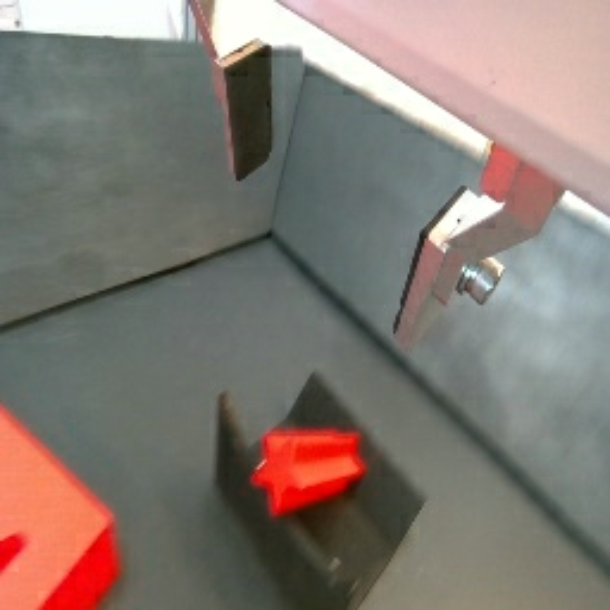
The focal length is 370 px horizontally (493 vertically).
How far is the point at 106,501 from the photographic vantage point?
266 millimetres

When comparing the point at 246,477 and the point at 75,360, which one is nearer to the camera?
the point at 246,477

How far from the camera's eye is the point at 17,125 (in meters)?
0.356

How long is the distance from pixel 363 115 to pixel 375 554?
417mm

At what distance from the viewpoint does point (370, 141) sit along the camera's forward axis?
0.502 metres

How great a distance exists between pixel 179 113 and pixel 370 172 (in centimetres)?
24.7

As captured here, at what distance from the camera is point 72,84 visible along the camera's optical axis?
1.269 ft

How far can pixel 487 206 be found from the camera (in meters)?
0.094

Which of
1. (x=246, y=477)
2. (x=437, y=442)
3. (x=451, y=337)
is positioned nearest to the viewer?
(x=246, y=477)

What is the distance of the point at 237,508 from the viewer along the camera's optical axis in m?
0.271

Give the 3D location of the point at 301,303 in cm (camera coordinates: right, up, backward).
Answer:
(0.4, 0.3, -45.6)

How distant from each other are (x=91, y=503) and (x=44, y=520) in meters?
0.023

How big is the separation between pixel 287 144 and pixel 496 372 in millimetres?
366

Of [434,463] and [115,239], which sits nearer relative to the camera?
[434,463]

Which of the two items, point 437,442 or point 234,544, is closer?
point 234,544

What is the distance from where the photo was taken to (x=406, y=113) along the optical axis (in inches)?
20.92

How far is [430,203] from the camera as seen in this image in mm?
447

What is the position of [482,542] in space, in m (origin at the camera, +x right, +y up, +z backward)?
(0.151, -0.144, -0.302)

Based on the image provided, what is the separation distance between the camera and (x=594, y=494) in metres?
0.320

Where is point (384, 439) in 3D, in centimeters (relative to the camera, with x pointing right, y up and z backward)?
(8.2, -9.3, -34.9)

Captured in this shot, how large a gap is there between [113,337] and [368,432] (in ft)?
0.827

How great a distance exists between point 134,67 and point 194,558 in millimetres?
396

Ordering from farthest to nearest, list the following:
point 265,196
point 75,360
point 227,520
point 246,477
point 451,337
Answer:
1. point 265,196
2. point 451,337
3. point 75,360
4. point 227,520
5. point 246,477
